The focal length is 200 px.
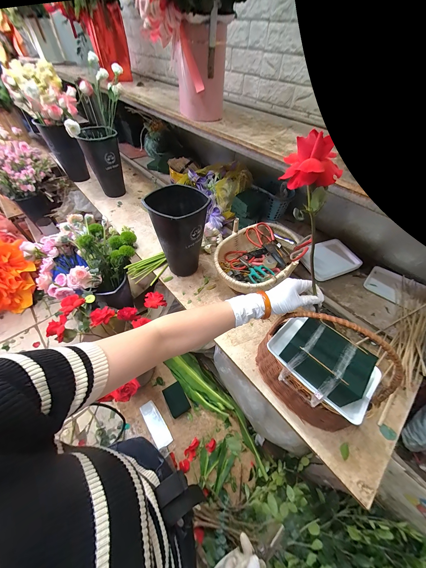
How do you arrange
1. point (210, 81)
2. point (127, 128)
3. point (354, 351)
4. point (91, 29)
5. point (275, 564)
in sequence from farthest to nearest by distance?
point (127, 128) → point (91, 29) → point (210, 81) → point (275, 564) → point (354, 351)

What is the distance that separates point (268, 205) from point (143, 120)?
128.8 cm

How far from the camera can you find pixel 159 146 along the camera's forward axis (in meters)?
1.332

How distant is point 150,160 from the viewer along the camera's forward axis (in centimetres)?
141.4

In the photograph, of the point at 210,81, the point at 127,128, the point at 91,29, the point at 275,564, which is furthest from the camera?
the point at 127,128

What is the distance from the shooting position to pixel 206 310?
0.364 meters

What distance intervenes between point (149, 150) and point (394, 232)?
5.298ft

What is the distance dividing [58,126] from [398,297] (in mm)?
1874

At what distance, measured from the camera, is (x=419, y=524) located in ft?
1.866

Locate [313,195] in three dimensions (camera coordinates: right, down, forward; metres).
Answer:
(0.158, -0.139, 0.312)

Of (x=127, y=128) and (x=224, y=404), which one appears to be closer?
(x=224, y=404)

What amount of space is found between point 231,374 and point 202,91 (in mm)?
1044

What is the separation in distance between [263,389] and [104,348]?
0.470 metres

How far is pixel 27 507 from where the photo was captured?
13.7cm

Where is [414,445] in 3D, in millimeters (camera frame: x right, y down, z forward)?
(763, 611, 751)

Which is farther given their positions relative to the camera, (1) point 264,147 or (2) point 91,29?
(2) point 91,29

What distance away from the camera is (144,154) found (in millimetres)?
1598

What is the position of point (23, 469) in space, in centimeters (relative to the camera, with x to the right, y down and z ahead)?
(-13.6, 13.4, 14.3)

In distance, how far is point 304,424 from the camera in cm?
51.5

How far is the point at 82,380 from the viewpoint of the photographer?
0.672 ft

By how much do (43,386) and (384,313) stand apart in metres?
0.946

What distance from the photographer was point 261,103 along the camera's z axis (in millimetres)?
978

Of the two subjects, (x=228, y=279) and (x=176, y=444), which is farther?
(x=176, y=444)
